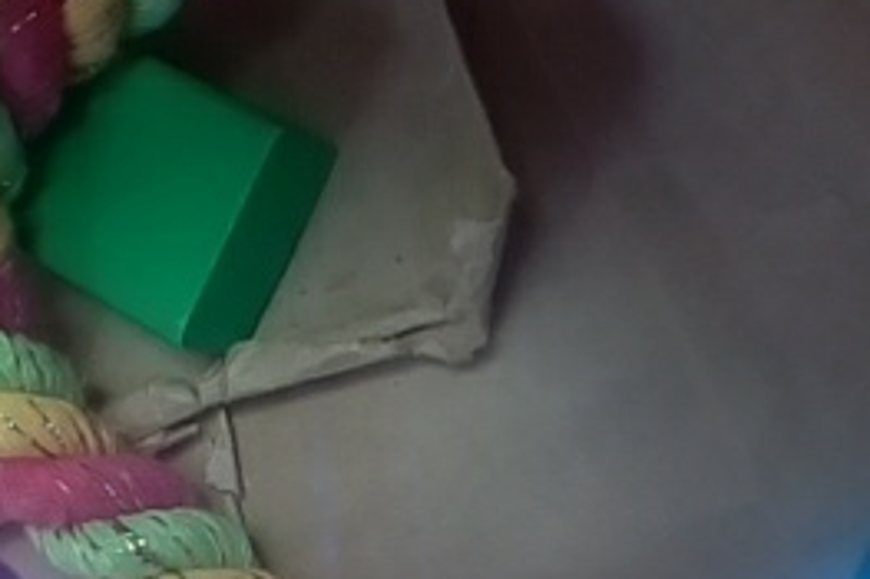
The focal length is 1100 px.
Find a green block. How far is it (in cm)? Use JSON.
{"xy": [167, 200], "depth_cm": 12.6}
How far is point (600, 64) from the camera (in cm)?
12.7
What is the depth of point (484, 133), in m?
0.130
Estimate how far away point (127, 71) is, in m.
0.130
